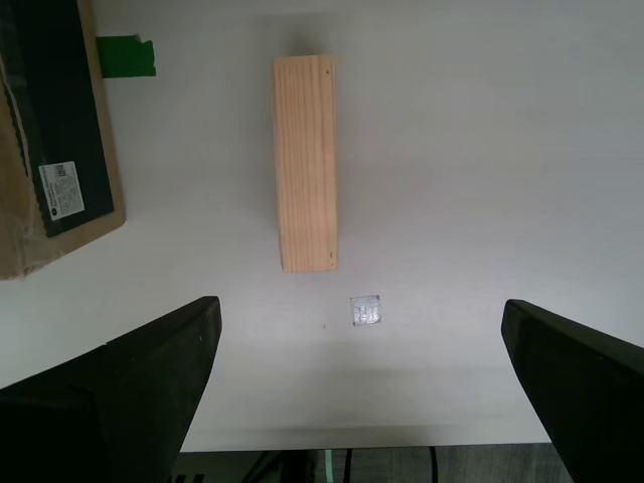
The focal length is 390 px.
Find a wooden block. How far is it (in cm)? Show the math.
Position in the image: (305, 123)
Endpoints: (304, 56), (306, 271)
Size in the image = sqrt((306 - 304)^2 + (271 - 56)^2) = 215 px
True size: about 12.3 cm
Distance from the camera = focal length * true size / size in the image = 390 * 12.3 / 215 = 22.3 cm
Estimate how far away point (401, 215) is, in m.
0.299
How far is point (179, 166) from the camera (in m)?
0.286
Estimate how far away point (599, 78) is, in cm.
27.5
